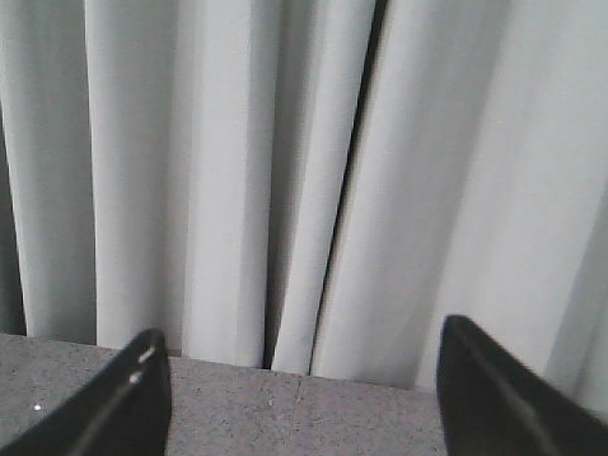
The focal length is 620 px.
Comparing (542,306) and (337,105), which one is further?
(542,306)

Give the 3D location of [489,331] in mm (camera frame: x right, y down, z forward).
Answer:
(192, 107, 662)

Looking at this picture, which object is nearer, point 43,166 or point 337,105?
point 337,105

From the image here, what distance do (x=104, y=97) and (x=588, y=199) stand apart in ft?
1.465

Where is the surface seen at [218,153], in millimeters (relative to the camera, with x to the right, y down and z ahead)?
(-82, -71, 594)

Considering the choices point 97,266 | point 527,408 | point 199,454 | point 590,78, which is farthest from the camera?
point 97,266

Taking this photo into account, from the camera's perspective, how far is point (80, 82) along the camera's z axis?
60.4cm

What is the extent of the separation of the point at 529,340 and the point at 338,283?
20.1cm

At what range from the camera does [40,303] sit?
0.708m

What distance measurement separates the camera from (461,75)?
22.22 inches

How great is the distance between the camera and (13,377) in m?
0.647

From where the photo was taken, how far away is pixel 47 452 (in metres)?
0.075

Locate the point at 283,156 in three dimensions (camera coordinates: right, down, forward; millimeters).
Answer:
(-21, -70, 609)

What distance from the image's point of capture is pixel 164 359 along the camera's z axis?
10.4cm

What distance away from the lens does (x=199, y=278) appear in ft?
2.181

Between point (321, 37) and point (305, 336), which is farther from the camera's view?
point (305, 336)

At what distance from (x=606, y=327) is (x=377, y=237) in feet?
0.877

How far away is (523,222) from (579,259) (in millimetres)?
59

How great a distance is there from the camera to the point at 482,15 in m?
0.542

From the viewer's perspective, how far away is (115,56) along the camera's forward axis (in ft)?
1.828

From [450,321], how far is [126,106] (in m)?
0.525

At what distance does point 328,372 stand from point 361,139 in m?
0.262

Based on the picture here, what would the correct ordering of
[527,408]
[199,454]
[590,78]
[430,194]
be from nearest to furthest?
[527,408] → [590,78] → [199,454] → [430,194]
